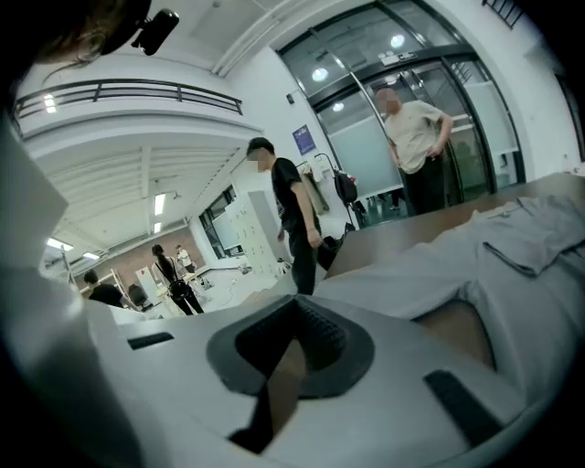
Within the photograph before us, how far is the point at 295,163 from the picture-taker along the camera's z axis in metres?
2.240

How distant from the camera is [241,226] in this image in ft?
9.265

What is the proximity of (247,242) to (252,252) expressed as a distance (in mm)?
252

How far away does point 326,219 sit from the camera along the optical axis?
7.654 ft

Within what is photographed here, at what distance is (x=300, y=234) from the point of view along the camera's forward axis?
957 millimetres

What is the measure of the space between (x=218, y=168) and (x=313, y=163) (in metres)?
2.576

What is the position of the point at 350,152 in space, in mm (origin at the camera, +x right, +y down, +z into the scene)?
(934, -1286, 2050)

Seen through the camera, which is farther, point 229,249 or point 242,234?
point 229,249

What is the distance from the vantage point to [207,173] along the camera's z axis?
2979 millimetres

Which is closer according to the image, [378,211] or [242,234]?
[378,211]

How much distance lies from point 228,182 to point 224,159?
0.762 metres

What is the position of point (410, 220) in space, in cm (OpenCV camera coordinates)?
(42.1, -2.9, 41.4)

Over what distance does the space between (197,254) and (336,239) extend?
20.401ft

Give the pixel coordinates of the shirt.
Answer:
(521,264)

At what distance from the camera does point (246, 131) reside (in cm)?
204.0

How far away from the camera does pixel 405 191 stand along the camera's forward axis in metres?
1.794

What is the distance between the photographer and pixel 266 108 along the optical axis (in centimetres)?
209.8

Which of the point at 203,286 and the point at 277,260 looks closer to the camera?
the point at 277,260
